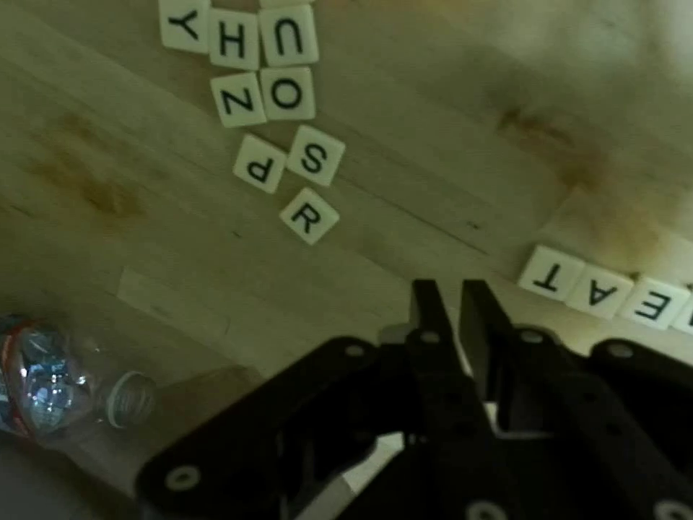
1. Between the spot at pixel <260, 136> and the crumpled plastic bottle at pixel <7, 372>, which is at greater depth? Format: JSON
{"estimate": "crumpled plastic bottle at pixel <7, 372>"}
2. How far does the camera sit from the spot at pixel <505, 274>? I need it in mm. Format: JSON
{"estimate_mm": 208}
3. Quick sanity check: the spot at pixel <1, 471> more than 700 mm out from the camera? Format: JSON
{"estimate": false}
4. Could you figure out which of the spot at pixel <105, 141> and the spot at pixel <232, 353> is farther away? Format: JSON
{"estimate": "spot at pixel <232, 353>"}
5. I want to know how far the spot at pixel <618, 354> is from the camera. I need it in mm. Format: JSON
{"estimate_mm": 118}
